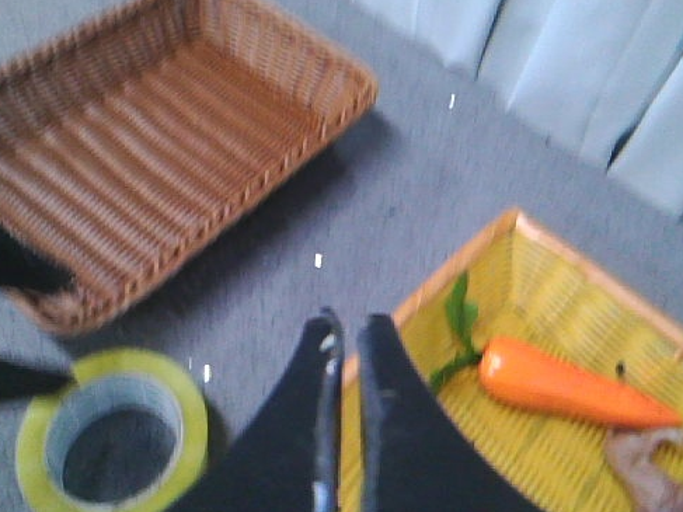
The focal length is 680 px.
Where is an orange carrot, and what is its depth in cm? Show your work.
Position in the image: (516, 372)
Edges: (481, 359), (651, 427)
Apparent size = sqrt((651 - 481)^2 + (427 - 359)^2) = 183 px
True size: about 11.9 cm
Depth = focal length * true size / apparent size = 680 * 11.9 / 183 = 44.2 cm
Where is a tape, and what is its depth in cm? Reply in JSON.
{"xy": [118, 379], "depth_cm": 45.4}
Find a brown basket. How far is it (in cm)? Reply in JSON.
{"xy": [128, 138], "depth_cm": 60.2}
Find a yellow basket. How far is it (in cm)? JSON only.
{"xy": [536, 291], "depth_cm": 52.4}
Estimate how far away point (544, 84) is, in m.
0.64
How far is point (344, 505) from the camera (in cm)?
43.2
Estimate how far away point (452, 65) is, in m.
0.73
